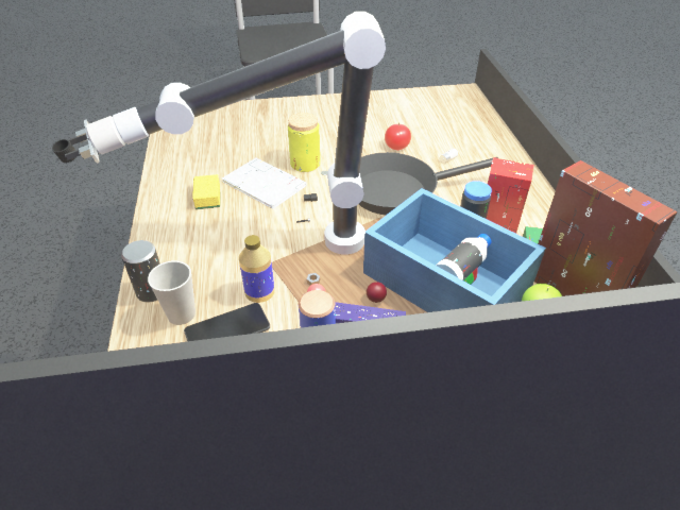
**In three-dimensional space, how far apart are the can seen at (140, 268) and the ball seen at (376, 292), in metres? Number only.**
0.469

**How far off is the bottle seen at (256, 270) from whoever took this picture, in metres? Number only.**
1.073

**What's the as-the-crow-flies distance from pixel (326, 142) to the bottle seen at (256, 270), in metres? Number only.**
0.643

